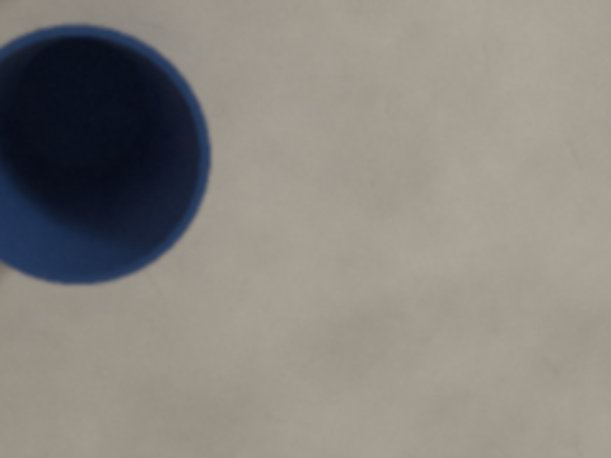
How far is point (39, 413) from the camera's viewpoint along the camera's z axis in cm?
43.1

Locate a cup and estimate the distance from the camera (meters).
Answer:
[77,153], 0.400 meters

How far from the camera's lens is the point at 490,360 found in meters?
0.458

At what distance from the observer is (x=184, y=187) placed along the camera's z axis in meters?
0.333

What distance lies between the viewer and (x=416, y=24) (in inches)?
16.28
